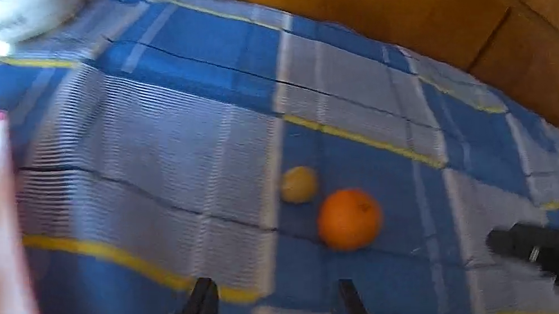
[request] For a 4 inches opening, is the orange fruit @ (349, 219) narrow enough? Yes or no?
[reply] yes
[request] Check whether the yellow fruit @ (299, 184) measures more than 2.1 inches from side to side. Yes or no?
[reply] no
